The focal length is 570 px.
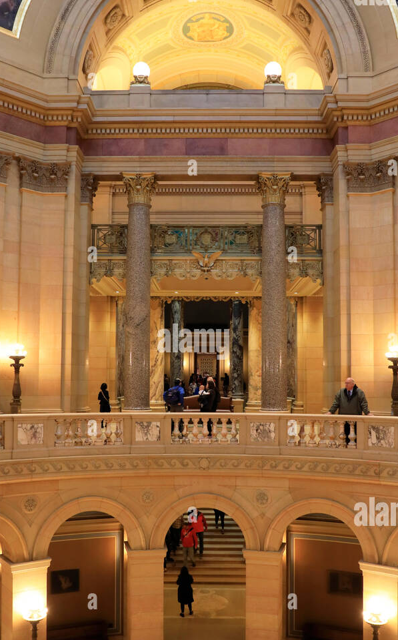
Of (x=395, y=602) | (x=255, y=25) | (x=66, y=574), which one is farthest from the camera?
(x=255, y=25)

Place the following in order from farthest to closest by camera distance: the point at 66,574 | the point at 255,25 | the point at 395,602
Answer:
the point at 255,25
the point at 66,574
the point at 395,602

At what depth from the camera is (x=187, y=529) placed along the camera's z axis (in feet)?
60.7

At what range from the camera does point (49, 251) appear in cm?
1635

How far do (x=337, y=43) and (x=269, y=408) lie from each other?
34.8 ft

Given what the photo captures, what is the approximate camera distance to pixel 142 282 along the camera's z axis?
16.9 m

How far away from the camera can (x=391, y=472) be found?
1163 centimetres

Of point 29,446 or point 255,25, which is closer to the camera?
point 29,446

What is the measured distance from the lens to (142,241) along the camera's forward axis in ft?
56.0

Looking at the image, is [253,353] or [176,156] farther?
[253,353]

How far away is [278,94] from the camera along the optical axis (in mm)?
17841

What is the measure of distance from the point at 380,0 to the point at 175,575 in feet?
61.0

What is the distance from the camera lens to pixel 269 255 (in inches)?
670

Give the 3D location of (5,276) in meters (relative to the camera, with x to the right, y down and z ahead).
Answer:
(-5.27, -1.16, 15.60)

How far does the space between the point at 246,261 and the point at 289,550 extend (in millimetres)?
8656

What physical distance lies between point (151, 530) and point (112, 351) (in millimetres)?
11691

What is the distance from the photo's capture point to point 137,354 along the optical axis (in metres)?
16.3

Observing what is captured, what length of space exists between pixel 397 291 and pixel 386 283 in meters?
0.38

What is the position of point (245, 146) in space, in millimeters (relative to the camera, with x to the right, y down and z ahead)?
(1371, -5137, 17620)

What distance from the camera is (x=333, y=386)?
16.4 m

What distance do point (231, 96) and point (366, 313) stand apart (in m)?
7.75

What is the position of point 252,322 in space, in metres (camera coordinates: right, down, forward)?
(2.24, 0.14, 24.07)

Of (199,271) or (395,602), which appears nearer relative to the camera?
(395,602)
